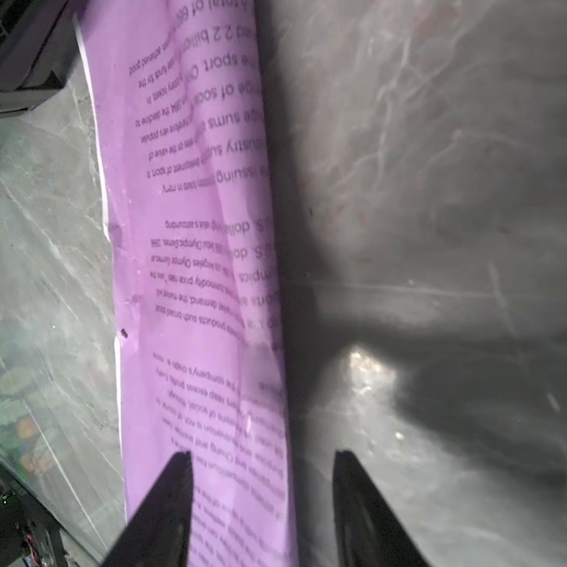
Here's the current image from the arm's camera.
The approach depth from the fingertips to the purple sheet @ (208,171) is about 5.4 centimeters.
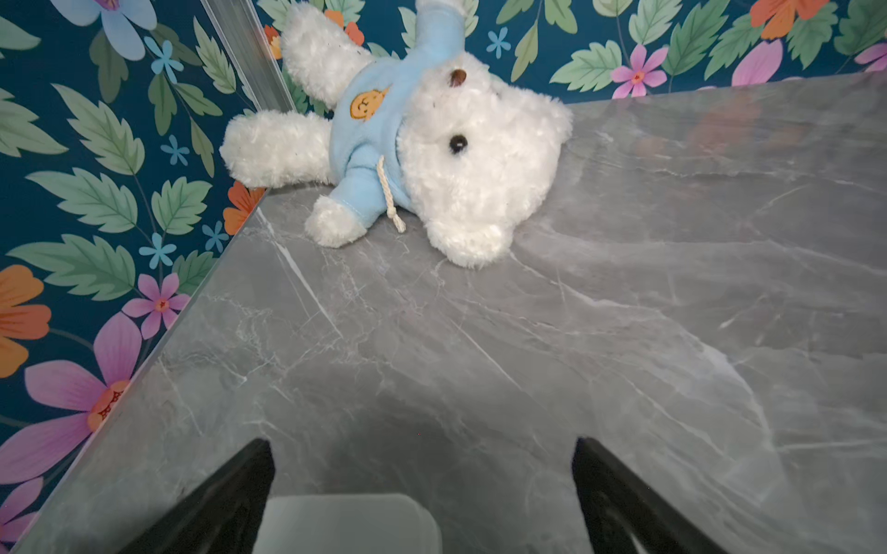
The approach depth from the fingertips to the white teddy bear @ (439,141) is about 16.4 centimeters.
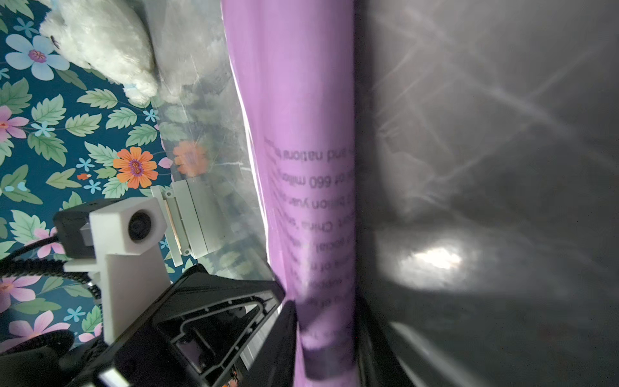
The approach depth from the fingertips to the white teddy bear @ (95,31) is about 27.4 centimeters.
